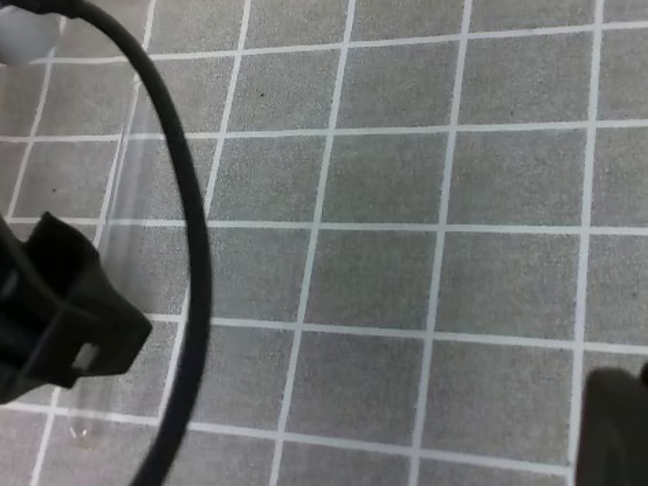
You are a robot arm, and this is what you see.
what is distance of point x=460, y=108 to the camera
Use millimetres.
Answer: 305 mm
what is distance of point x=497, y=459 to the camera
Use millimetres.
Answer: 257 mm
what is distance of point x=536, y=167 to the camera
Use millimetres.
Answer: 287 mm
